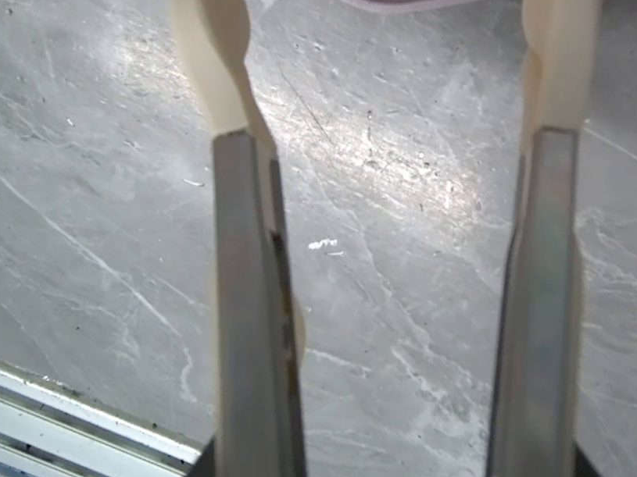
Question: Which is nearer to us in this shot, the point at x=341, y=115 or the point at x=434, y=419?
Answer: point at x=341, y=115

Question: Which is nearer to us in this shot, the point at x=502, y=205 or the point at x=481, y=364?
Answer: point at x=502, y=205

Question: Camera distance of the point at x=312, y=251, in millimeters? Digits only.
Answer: 212

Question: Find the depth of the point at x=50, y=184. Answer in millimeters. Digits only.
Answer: 223

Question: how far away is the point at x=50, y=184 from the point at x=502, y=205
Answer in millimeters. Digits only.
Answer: 175

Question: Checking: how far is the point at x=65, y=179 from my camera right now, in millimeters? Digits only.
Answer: 220

